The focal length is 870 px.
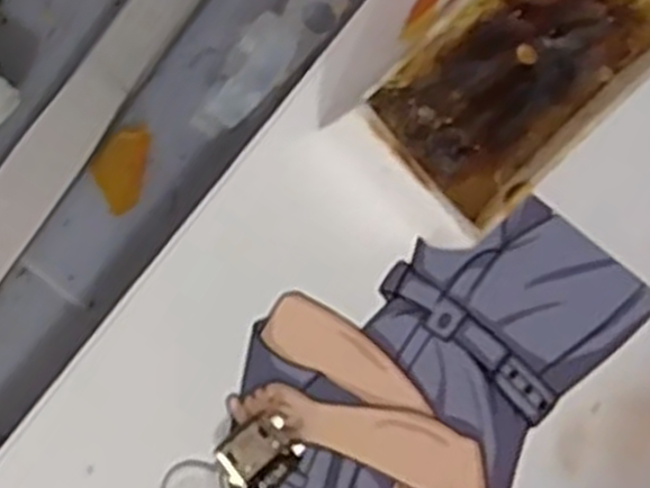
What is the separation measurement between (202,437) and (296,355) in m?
0.01

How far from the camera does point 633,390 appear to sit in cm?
12.5

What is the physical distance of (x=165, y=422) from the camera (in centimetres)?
11.1

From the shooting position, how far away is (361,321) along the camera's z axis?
4.58 inches

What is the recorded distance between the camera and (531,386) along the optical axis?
0.399 ft

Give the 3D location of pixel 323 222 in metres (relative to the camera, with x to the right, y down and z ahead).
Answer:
(-0.001, -0.003, 0.116)

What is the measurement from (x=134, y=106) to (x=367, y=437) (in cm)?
5.3

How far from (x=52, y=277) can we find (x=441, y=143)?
2.13 inches

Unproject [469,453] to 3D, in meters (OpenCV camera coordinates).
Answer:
(0.017, 0.025, 0.119)

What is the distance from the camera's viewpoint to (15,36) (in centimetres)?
11.7

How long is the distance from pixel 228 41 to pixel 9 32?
1.26 inches

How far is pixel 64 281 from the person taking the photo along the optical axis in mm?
117

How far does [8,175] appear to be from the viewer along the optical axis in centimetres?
11.4

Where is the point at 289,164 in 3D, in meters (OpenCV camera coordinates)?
(-0.005, -0.010, 0.116)

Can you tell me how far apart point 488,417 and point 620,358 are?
0.063 ft

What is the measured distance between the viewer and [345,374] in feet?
0.38

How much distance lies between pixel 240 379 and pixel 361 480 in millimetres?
19

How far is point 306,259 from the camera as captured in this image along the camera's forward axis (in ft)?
0.38
